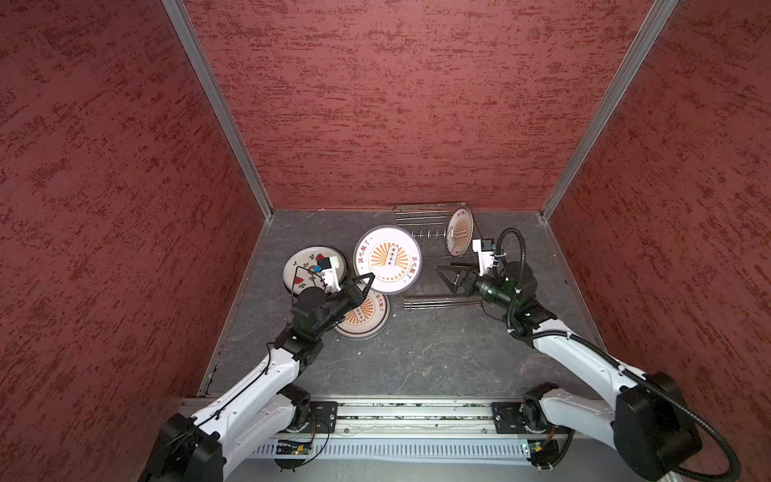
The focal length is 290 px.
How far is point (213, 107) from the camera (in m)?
0.906
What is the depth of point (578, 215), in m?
1.085
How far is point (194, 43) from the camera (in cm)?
77.9
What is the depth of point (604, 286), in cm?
93.5
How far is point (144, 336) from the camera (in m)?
0.649
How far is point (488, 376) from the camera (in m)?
0.826
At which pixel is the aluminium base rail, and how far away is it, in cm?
(355, 419), 76.3 cm
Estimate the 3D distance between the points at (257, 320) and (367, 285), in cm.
44.1
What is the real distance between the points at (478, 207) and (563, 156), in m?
0.368
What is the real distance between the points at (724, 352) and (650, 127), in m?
0.559
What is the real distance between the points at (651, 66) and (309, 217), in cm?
120.5
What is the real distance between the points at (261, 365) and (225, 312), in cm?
55.3
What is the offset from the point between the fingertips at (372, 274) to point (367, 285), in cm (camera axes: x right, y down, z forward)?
-0.9, 2.4, -3.0
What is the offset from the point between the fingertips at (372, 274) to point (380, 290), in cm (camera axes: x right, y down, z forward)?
2.4, 3.8, -1.8
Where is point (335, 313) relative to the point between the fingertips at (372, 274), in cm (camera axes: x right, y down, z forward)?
-7.6, 7.7, -10.1
